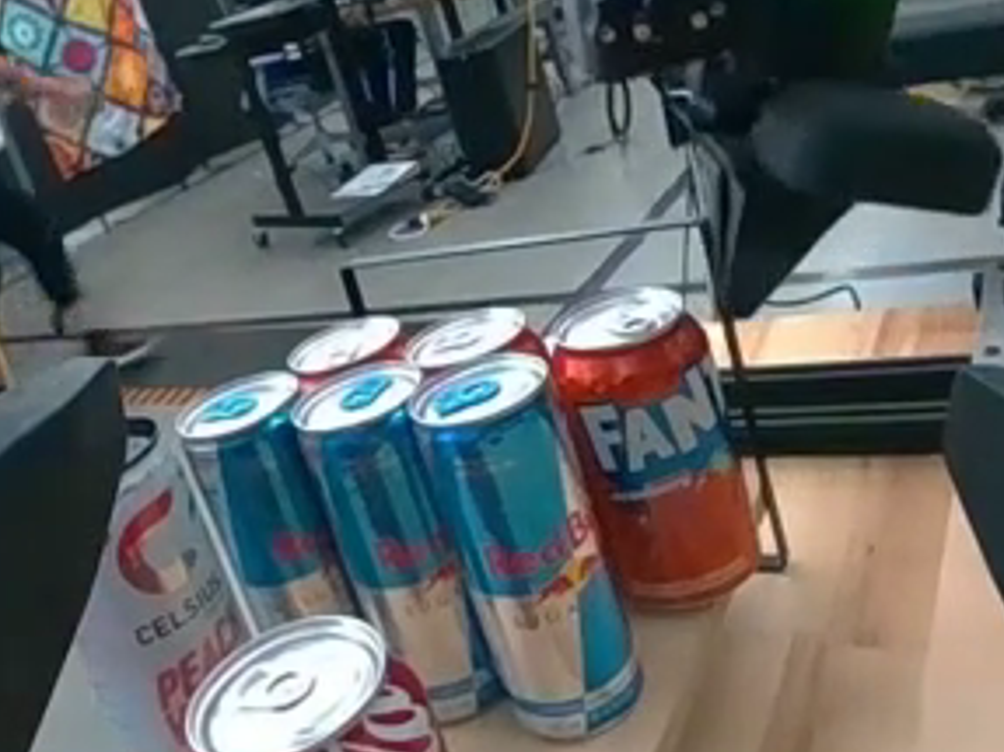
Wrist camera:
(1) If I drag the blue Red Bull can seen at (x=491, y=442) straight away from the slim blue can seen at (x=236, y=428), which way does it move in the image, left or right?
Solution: Right.
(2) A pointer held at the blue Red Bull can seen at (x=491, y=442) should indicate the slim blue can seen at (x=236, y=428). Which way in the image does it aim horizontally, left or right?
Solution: Left.
